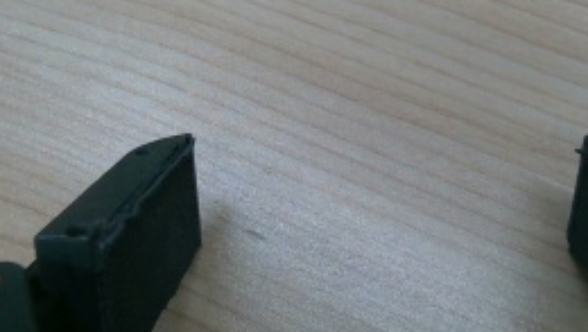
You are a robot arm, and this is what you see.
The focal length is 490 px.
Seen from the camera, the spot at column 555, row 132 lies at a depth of 11.3 centimeters.
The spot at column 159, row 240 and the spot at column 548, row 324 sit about 7.7 centimeters from each other.
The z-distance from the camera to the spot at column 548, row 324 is 9.7 centimeters.
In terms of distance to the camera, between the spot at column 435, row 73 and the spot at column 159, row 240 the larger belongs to the spot at column 435, row 73.
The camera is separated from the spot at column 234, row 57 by 13.0 centimeters.
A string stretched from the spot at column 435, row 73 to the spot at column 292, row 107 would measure 3.8 centimeters.
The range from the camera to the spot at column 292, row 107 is 12.2 centimeters.
